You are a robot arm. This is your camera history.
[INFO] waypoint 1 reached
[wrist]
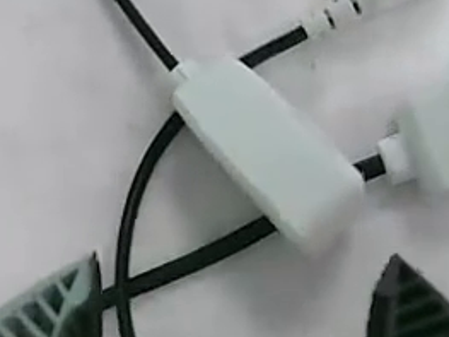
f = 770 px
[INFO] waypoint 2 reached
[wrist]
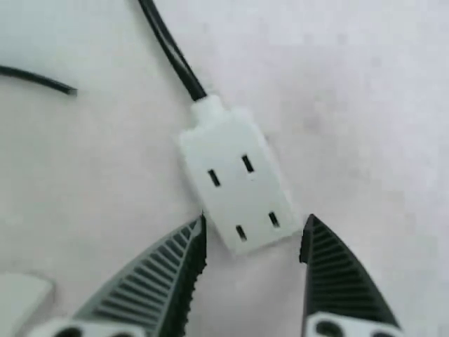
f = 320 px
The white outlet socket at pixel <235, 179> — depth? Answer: 4.4in.
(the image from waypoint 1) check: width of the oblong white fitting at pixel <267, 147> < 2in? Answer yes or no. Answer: Yes.
